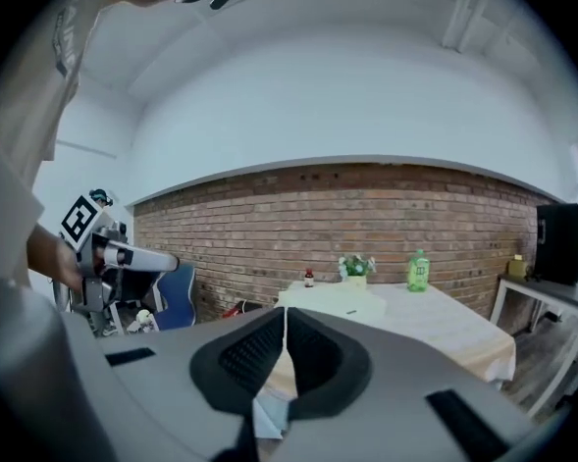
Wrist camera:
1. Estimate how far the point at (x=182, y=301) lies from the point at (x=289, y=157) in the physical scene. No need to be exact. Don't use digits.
one thousand one hundred twenty-six millimetres
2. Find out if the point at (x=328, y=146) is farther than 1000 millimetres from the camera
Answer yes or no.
no
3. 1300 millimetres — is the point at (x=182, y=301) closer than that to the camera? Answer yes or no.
yes
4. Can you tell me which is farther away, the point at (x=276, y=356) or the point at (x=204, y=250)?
the point at (x=204, y=250)
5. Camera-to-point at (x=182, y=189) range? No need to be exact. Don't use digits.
one thousand one hundred forty-three millimetres
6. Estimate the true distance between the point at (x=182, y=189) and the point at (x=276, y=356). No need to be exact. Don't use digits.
one thousand four hundred ninety-five millimetres
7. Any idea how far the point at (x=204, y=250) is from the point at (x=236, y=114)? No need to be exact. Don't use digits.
one thousand twenty-eight millimetres
